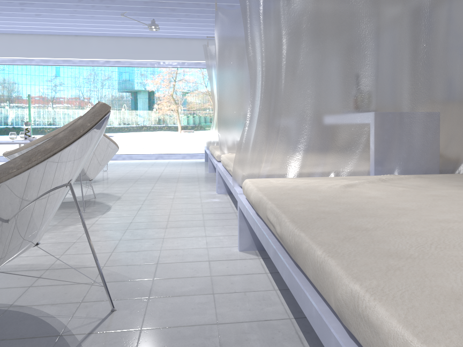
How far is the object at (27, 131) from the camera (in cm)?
467.2
